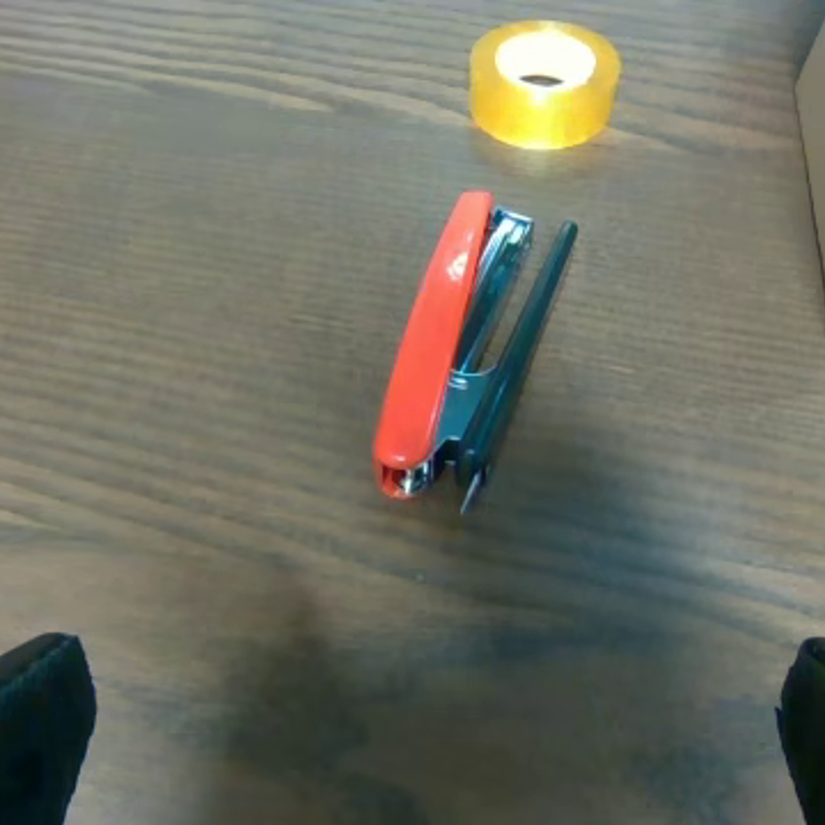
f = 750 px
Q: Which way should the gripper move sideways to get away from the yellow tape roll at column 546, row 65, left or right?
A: Left
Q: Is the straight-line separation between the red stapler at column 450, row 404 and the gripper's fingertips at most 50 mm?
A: Nope
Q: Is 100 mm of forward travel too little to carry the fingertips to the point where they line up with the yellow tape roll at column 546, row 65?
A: Yep
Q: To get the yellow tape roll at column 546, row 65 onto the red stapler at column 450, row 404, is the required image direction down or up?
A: Down
